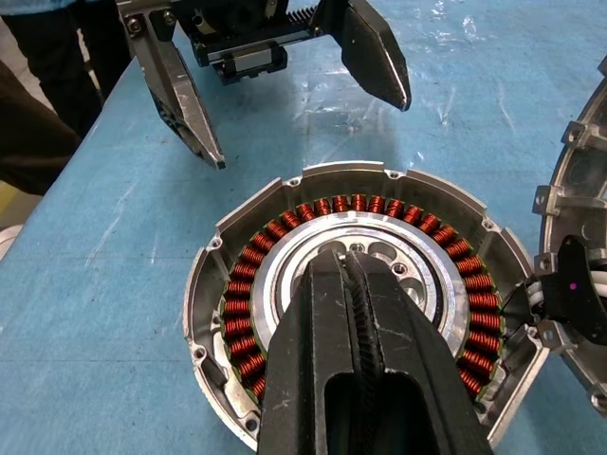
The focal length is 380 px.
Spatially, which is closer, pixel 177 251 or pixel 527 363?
pixel 527 363

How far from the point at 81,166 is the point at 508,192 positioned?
221mm

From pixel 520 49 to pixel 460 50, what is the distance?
40mm

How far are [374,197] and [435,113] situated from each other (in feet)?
0.363

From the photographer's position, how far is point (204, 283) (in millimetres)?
113

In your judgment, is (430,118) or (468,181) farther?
(430,118)

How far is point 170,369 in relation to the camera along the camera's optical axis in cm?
13.1

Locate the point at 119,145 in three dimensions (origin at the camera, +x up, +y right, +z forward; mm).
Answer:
(49, -106, 217)

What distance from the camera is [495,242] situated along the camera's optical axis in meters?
0.114

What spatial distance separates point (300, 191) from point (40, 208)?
0.467 ft

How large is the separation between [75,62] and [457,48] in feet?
3.035

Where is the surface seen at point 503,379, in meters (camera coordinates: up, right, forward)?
(-0.039, 0.052, 0.096)

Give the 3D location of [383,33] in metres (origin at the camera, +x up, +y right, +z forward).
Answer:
(0.080, 0.034, 0.151)

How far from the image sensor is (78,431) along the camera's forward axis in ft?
0.396

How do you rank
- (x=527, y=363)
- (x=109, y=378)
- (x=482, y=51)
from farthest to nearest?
(x=482, y=51)
(x=109, y=378)
(x=527, y=363)

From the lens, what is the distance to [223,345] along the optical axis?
0.109 meters

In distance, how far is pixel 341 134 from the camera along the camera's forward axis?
0.203 metres

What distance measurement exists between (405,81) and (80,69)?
99.0 cm

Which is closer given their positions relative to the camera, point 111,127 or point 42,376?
point 42,376

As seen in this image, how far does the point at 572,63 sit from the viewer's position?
0.793 feet

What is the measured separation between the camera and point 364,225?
0.397ft

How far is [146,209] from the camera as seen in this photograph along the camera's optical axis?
18.1 centimetres

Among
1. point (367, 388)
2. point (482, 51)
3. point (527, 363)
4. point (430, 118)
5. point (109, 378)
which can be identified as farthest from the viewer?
point (482, 51)
